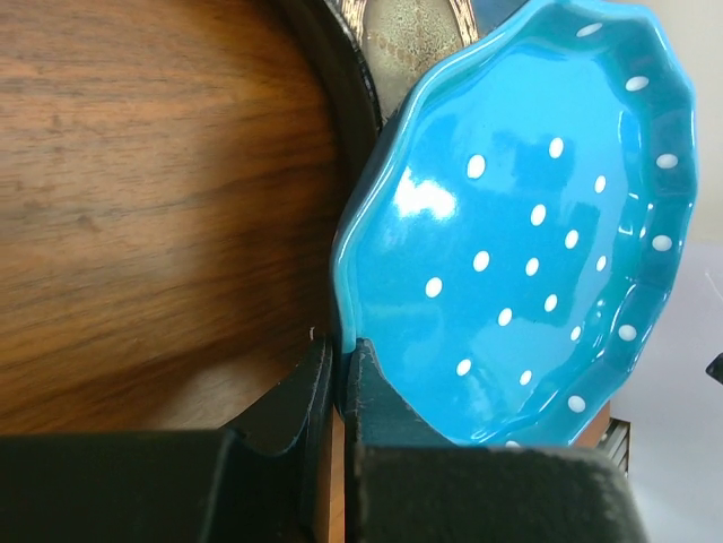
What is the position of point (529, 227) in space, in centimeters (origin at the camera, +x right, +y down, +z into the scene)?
(6.6, -1.9, 18.0)

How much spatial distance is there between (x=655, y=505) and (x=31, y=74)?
2.540 ft

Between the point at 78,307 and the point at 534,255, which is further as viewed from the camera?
the point at 534,255

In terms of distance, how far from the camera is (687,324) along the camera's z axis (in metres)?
0.511

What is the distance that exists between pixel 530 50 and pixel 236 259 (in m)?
0.125

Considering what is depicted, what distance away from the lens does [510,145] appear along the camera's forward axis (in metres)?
0.160

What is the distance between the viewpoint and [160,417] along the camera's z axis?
0.468 ft

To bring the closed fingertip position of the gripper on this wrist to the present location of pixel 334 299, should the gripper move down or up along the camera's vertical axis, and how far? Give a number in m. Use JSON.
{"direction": "up", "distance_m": 0.018}

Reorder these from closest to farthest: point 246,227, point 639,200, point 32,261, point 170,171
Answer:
point 32,261 < point 170,171 < point 246,227 < point 639,200

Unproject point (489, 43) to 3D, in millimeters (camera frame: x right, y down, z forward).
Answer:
(34, -65, 123)

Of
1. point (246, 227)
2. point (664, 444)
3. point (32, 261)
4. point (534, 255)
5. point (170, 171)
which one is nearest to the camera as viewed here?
point (32, 261)

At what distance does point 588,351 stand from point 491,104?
0.147m

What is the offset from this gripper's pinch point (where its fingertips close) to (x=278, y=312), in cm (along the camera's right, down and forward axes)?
(-2.7, -1.0, 2.4)

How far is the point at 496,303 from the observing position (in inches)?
7.21

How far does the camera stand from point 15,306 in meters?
0.113

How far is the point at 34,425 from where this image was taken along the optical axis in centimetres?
11.8

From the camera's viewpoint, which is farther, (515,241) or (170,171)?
(515,241)

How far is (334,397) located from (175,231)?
0.083m

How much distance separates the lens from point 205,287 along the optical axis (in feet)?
0.490

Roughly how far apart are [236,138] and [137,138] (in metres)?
0.033

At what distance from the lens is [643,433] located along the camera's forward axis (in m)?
0.583

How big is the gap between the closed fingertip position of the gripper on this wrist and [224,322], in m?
0.044

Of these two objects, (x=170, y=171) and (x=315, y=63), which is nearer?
(x=170, y=171)

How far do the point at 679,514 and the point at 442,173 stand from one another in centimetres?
67.9

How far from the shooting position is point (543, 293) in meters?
0.199

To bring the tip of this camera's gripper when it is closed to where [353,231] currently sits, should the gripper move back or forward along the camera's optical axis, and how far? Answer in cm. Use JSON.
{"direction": "back", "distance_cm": 3.0}

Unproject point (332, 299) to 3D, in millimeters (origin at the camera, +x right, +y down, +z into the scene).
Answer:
(-10, 7, 124)
